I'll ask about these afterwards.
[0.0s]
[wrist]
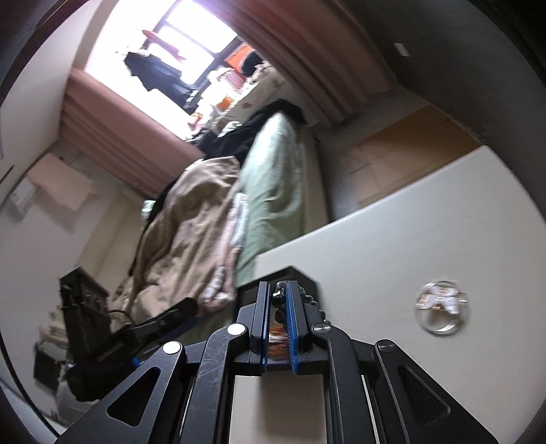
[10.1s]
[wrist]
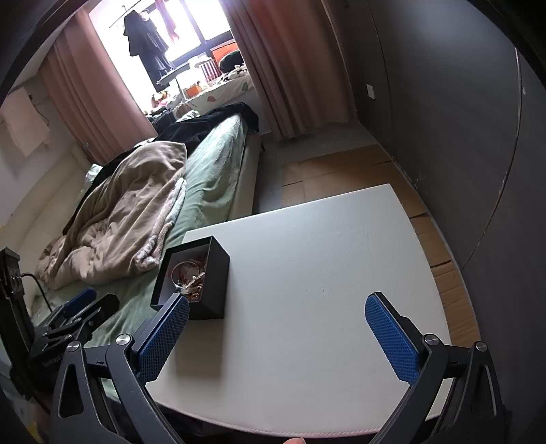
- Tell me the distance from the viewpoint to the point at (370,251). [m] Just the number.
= 0.267
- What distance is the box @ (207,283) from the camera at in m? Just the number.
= 0.269
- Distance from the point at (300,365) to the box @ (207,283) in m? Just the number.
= 0.158
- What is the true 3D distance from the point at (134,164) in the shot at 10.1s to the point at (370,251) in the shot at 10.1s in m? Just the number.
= 0.767
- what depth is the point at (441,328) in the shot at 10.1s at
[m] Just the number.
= 0.163
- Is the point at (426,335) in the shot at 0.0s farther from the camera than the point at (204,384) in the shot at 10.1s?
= No
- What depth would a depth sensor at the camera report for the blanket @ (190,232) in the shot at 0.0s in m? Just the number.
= 0.570
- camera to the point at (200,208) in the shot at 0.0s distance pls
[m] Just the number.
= 0.619
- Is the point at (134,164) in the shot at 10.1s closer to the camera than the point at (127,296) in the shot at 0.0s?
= Yes
